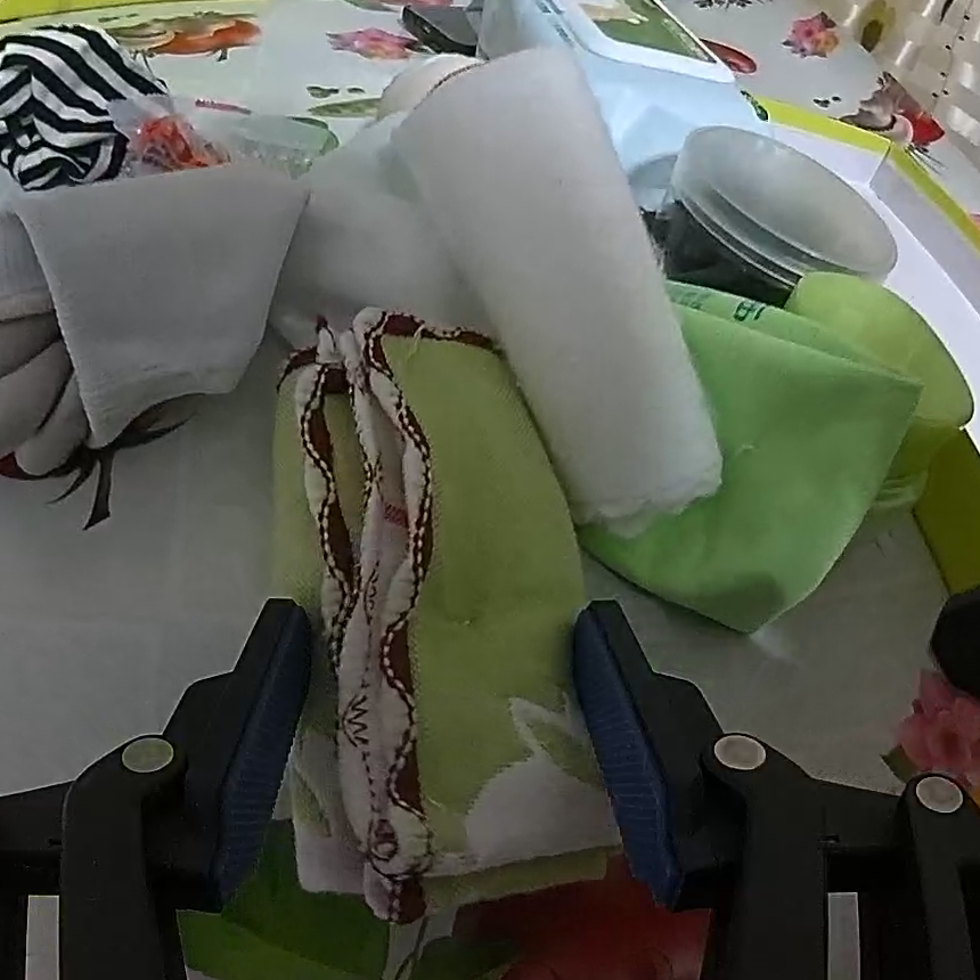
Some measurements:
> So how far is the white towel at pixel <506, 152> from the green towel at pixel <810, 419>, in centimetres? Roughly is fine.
8 centimetres
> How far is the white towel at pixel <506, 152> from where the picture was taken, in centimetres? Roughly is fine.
13 centimetres
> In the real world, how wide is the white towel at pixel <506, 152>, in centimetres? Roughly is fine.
4 centimetres
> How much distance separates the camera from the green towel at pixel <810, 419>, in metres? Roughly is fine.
0.12 metres
